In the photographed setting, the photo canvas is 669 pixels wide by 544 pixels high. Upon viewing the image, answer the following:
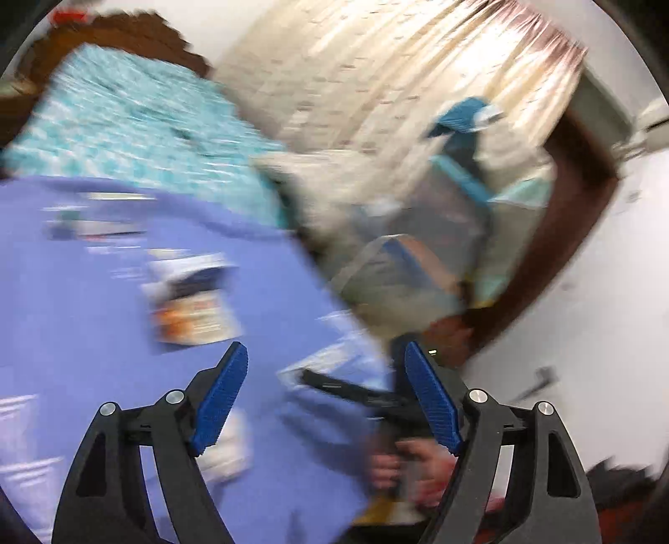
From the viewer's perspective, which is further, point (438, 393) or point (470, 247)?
point (470, 247)

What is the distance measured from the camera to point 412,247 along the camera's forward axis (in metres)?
0.714

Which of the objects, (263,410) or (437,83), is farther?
(437,83)

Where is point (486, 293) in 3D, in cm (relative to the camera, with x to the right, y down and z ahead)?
(49.5, 4.0, 69.5)

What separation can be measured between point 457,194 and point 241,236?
0.626 meters

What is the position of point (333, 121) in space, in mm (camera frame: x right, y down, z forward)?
(33, -967, 1348)

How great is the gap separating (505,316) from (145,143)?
6.118 ft

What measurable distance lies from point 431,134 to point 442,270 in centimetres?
47.0

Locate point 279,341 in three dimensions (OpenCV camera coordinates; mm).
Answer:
(-77, 96, 393)

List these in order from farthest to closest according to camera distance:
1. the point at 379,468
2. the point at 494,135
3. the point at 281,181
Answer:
the point at 281,181 > the point at 494,135 > the point at 379,468

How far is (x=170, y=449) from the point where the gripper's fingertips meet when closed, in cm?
9.3

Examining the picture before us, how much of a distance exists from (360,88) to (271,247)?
50.78 inches

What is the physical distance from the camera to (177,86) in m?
1.172

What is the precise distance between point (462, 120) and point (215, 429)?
900 millimetres

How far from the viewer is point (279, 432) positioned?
27.0cm

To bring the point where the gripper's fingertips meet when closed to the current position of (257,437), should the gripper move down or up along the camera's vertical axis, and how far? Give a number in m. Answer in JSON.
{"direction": "down", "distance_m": 0.143}

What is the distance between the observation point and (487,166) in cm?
62.4

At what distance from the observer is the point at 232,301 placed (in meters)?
0.394

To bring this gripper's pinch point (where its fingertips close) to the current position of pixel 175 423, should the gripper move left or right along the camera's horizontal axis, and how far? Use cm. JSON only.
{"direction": "left", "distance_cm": 4.5}

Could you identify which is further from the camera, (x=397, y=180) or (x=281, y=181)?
(x=397, y=180)

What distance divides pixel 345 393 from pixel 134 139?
3.113ft

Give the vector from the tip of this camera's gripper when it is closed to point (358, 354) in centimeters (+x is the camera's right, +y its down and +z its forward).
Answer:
(6.2, 11.2, 36.9)

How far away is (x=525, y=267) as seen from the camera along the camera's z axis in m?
1.109

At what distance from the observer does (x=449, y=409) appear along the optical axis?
6.9 cm

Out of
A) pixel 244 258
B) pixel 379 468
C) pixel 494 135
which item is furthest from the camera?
pixel 494 135

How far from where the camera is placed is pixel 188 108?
1.136 m

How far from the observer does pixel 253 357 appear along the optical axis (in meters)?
0.336
